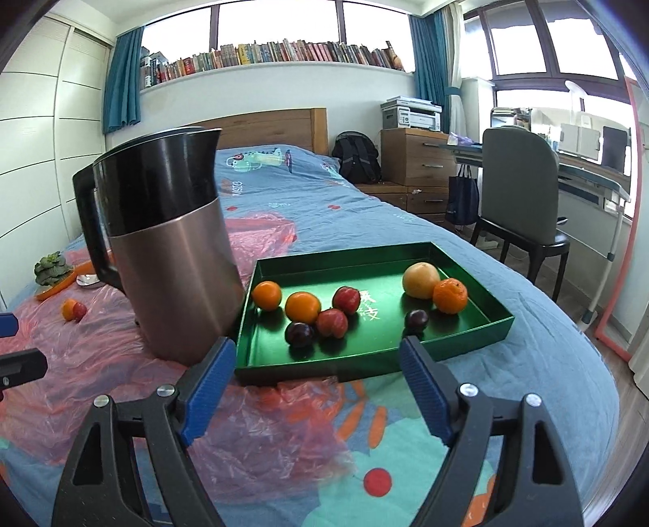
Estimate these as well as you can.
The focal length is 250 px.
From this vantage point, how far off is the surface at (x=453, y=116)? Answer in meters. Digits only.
1.520

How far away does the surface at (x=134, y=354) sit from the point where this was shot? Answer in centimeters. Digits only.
23.9

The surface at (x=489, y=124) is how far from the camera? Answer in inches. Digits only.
54.5

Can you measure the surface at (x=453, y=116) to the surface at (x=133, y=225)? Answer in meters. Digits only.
2.229

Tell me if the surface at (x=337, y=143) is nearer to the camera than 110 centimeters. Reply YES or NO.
NO

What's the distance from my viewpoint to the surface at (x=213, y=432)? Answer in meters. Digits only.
0.154

